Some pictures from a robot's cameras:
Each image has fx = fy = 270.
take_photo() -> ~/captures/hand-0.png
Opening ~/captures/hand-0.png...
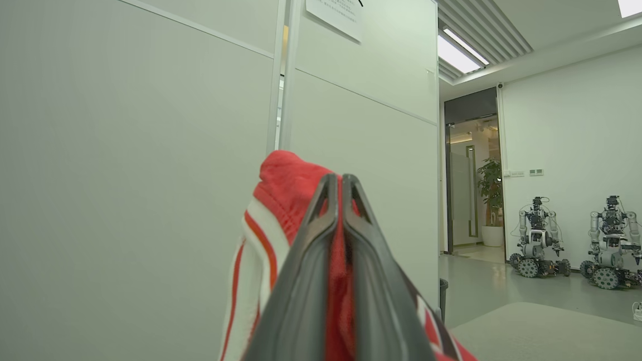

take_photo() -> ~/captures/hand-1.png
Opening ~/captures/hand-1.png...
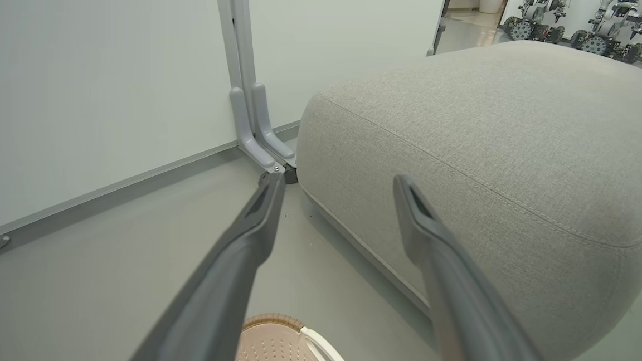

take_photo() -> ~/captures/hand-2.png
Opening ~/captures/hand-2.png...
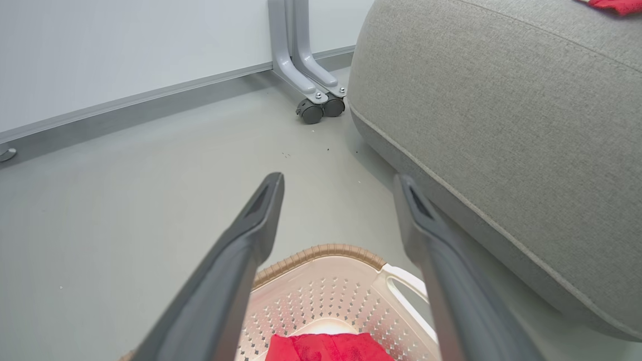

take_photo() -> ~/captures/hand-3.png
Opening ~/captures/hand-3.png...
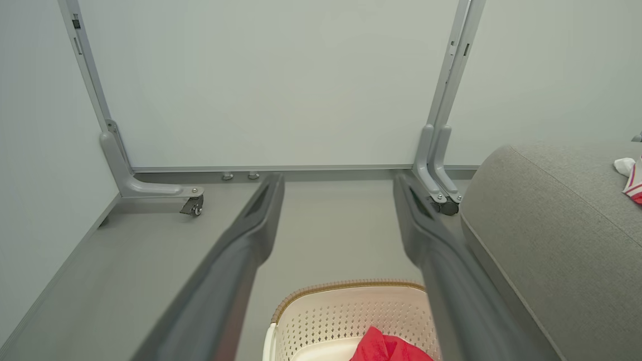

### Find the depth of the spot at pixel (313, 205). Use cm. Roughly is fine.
88 cm

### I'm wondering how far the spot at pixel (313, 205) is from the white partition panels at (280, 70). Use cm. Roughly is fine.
42 cm

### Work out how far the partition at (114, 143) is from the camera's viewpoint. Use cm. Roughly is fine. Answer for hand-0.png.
65 cm

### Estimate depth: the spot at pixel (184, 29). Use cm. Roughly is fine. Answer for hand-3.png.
65 cm

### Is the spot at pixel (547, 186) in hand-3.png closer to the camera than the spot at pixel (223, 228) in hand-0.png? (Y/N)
Y

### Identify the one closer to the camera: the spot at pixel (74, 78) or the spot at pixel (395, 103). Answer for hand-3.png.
The spot at pixel (74, 78)

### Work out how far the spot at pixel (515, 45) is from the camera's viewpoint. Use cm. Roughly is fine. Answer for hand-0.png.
304 cm

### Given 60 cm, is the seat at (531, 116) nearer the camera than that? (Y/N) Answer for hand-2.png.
Y

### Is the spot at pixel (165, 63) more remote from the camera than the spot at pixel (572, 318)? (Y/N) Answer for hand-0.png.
N

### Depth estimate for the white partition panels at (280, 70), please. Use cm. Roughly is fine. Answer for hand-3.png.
74 cm

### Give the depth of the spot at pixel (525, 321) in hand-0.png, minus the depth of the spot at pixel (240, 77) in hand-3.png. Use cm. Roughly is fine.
14 cm

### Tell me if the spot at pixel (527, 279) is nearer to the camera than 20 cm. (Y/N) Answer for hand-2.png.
N

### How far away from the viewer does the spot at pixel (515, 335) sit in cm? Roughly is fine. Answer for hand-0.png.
78 cm

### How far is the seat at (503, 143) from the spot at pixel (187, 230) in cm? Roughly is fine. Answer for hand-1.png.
66 cm

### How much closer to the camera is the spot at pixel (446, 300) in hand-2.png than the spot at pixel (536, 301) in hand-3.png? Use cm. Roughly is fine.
40 cm

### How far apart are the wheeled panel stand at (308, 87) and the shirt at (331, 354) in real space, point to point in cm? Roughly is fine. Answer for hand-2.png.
53 cm

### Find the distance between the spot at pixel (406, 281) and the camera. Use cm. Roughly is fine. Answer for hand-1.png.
44 cm

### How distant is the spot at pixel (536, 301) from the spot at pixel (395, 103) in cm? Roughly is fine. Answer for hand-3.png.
61 cm

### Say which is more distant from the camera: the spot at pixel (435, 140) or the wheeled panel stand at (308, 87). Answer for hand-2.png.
The wheeled panel stand at (308, 87)

